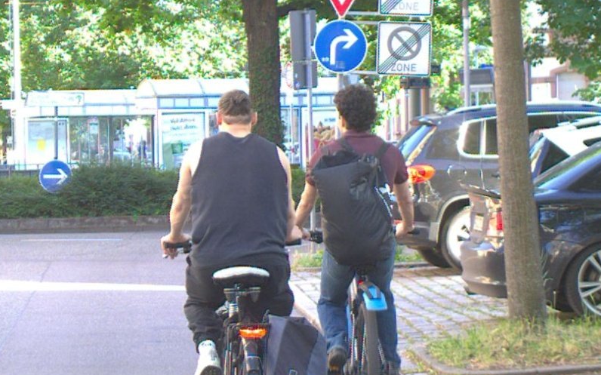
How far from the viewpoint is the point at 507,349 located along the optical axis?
16.2 metres

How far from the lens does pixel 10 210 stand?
45462 millimetres

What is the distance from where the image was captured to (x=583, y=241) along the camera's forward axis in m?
18.7

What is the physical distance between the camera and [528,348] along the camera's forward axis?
1614 centimetres

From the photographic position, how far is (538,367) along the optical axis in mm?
15816
